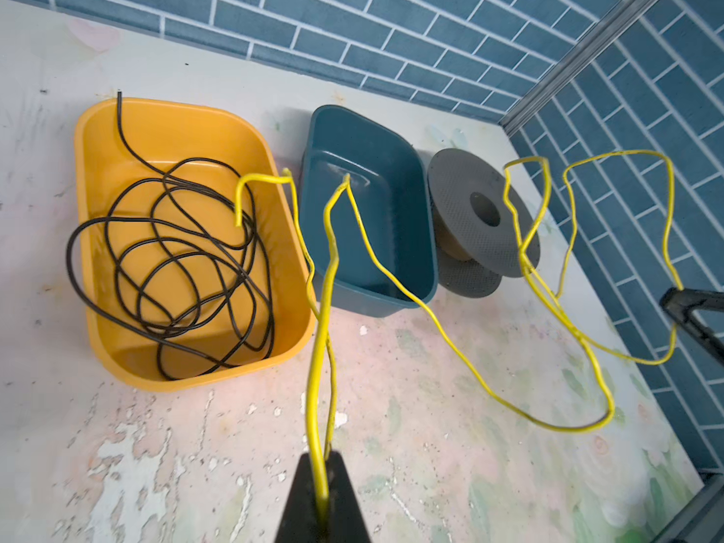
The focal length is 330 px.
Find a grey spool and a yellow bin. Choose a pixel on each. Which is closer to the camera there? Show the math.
Grey spool: pixel (467, 186), depth ≈ 46.8 cm
Yellow bin: pixel (171, 132), depth ≈ 33.3 cm
Compare the depths: 33.3 < 46.8
Closer to the camera: yellow bin
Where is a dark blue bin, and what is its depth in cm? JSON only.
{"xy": [352, 144], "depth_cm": 46.4}
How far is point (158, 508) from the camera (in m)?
0.24
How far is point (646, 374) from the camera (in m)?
0.62
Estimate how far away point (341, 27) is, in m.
0.53
